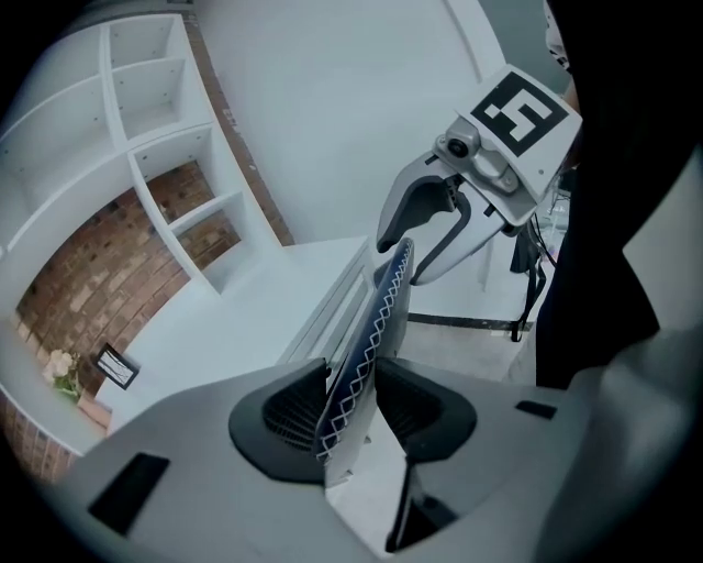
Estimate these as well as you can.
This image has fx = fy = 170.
Question: Tell me whether the surface at (298, 172) is closer to the camera than the chair at (371, 319). Write 1 for yes and 0 for no.
Answer: 0

Question: Tell me whether the surface at (215, 328) is closer to the camera than the surface at (324, 148). Write 1 for yes and 0 for no.
Answer: 1

Question: Tell me whether the surface at (448, 251) is closer to the camera than the surface at (263, 308). Write 1 for yes and 0 for no.
Answer: 1

Question: Tell me whether the surface at (313, 187) is closer to the camera than the surface at (278, 200). Write 1 for yes and 0 for no.
Answer: 1

